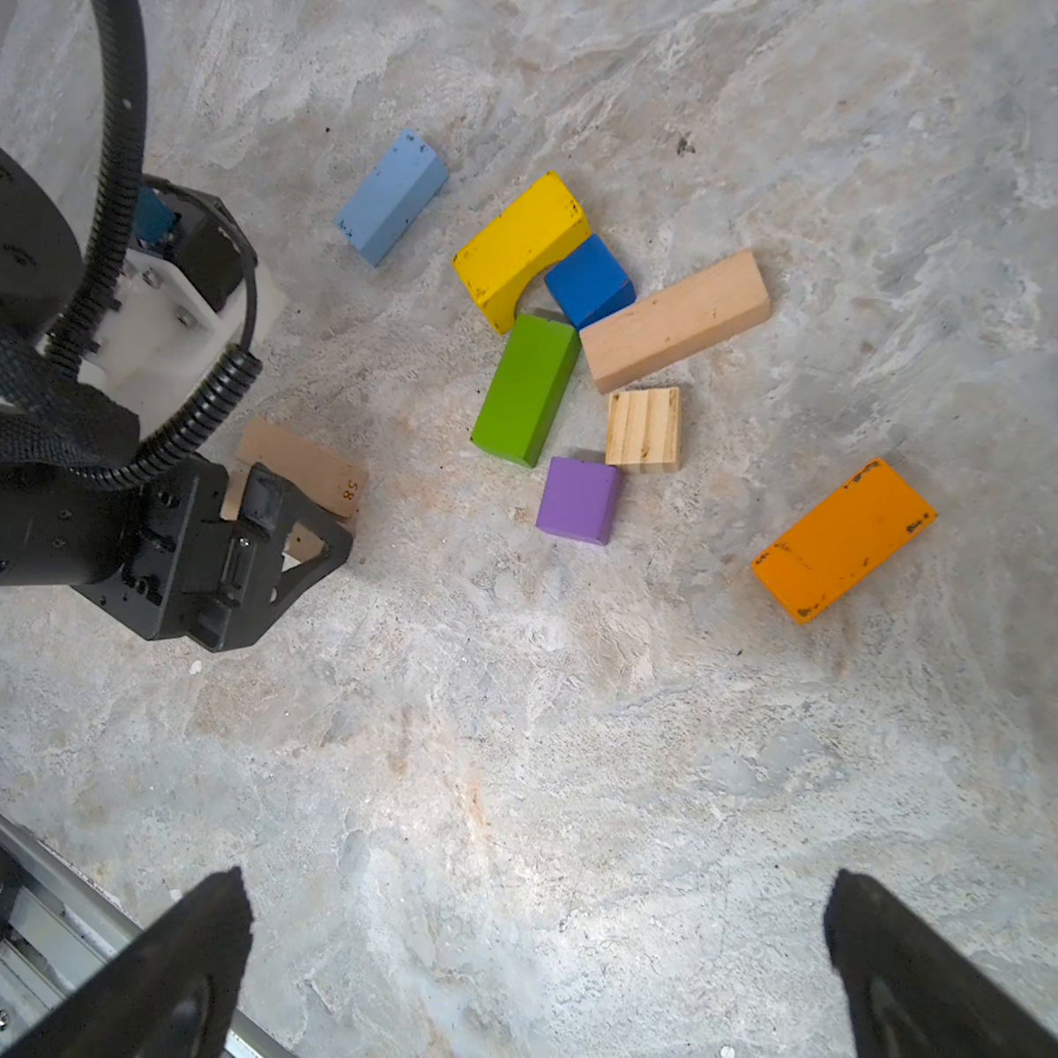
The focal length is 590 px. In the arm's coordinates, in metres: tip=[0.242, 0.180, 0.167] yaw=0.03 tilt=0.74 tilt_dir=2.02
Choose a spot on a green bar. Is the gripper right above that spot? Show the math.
Green bar: pixel (527, 389)
Spot straight below the gripper: (664, 783)
Gap right in the image ≈ -0.049 m
Gap up in the image ≈ 0.160 m
Image right, in the arm's axes = (cos(yaw), sin(yaw)) = (cos(0.03), sin(0.03)) = (1.000, 0.030)
Image up, in the arm's axes = (-sin(yaw), cos(yaw)) = (-0.030, 1.000)
Move = gap right × image right + gap up × image up = -0.049 × (1.000, 0.030) + 0.160 × (-0.030, 1.000) = (-0.054, 0.159) m
New position = tip + move = (0.242, 0.180) + (-0.054, 0.159) = (0.188, 0.339) m
Distance to move = √((-0.054)² + 0.159²) = 0.168 m
Lined up (within 0.02 m)? 0.168 ≥ 0.02, so no
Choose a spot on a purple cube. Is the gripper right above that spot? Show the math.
Purple cube: pixel (579, 501)
Spot straight below the gripper: (664, 783)
Gap right in the image ≈ -0.028 m
Gap up in the image ≈ 0.108 m
Image right, in the arm's axes = (cos(yaw), sin(yaw)) = (cos(0.03), sin(0.03)) = (1.000, 0.030)
Image up, in the arm's axes = (-sin(yaw), cos(yaw)) = (-0.030, 1.000)
Move = gap right × image right + gap up × image up = -0.028 × (1.000, 0.030) + 0.108 × (-0.030, 1.000) = (-0.031, 0.107) m
New position = tip + move = (0.242, 0.180) + (-0.031, 0.107) = (0.211, 0.287) m
Distance to move = √((-0.031)² + 0.107²) = 0.111 m
Lined up (within 0.02 m)? 0.111 ≥ 0.02, so no
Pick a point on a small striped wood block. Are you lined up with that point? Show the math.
Small striped wood block: pixel (644, 428)
Spot straight below the gripper: (664, 783)
Gap right in the image ≈ 0.001 m
Gap up in the image ≈ 0.134 m
Image right, in the arm's axes = (cos(yaw), sin(yaw)) = (cos(0.03), sin(0.03)) = (1.000, 0.030)
Image up, in the arm's axes = (-sin(yaw), cos(yaw)) = (-0.030, 1.000)
Move = gap right × image right + gap up × image up = 0.001 × (1.000, 0.030) + 0.134 × (-0.030, 1.000) = (-0.003, 0.134) m
New position = tip + move = (0.242, 0.180) + (-0.003, 0.134) = (0.239, 0.314) m
Distance to move = √((-0.003)² + 0.134²) = 0.134 m
Lined up (within 0.02 m)? 0.134 ≥ 0.02, so no
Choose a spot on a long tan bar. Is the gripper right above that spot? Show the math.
Long tan bar: pixel (674, 320)
Spot straight below the gripper: (664, 783)
Gap right in the image ≈ 0.016 m
Gap up in the image ≈ 0.177 m
Image right, in the arm's axes = (cos(yaw), sin(yaw)) = (cos(0.03), sin(0.03)) = (1.000, 0.030)
Image up, in the arm's axes = (-sin(yaw), cos(yaw)) = (-0.030, 1.000)
Move = gap right × image right + gap up × image up = 0.016 × (1.000, 0.030) + 0.177 × (-0.030, 1.000) = (0.011, 0.177) m
New position = tip + move = (0.242, 0.180) + (0.011, 0.177) = (0.253, 0.357) m
Distance to move = √(0.011² + 0.177²) = 0.177 m
Lined up (within 0.02 m)? 0.177 ≥ 0.02, so no
